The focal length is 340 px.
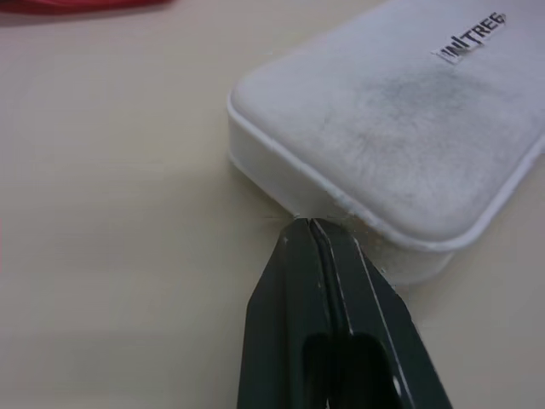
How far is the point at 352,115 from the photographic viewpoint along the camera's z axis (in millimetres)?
98

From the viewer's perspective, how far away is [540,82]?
119 millimetres

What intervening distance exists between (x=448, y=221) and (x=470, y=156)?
2.6cm

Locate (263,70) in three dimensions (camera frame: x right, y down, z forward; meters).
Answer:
(-0.003, -0.045, 0.112)

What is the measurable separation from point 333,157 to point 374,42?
66 mm

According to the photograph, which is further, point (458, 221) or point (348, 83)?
point (348, 83)

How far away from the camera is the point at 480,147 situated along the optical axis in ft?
0.31

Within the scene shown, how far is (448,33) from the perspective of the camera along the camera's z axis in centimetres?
13.2

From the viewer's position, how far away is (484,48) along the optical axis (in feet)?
0.42

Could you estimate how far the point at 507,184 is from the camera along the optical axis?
0.09 m

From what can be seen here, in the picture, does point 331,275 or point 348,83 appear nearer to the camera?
point 331,275

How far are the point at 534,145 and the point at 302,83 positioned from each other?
2.86 inches

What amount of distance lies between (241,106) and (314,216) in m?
0.04

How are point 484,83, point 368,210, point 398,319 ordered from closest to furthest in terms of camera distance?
1. point 398,319
2. point 368,210
3. point 484,83

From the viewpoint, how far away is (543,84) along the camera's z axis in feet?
0.39

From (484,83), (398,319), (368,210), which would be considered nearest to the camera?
(398,319)

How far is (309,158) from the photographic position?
8.9cm

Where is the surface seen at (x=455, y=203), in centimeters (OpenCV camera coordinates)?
(4.5, -0.1, 8.2)

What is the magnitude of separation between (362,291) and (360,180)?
3.2 centimetres

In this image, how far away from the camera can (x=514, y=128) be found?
0.334 ft

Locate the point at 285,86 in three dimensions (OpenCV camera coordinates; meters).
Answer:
(0.004, -0.038, 0.106)

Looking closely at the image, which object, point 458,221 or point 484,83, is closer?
point 458,221

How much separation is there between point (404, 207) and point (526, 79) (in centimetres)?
8.5
